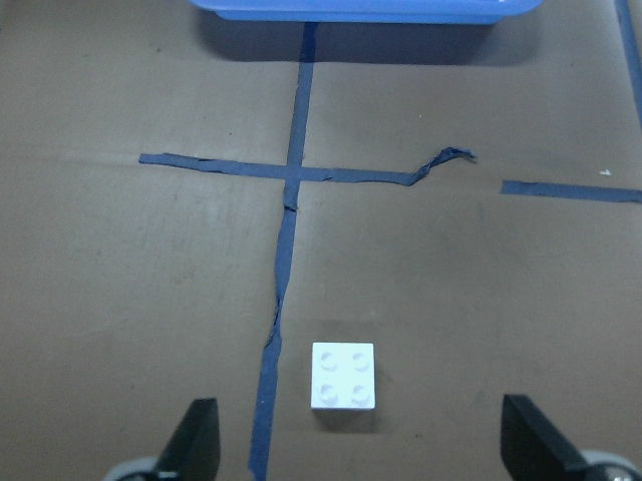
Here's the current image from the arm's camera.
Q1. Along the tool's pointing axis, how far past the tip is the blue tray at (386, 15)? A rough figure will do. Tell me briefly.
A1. Approx. 7 inches.

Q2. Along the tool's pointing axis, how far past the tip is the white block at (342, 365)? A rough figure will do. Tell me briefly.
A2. Approx. 3 inches.

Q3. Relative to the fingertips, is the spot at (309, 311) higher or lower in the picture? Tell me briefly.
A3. In the picture, the spot at (309, 311) appears higher than the fingertips.

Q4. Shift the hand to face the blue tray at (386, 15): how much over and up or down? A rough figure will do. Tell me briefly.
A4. Adjust 1 inch right and 8 inches up.

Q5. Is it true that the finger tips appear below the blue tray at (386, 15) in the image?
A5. Yes.

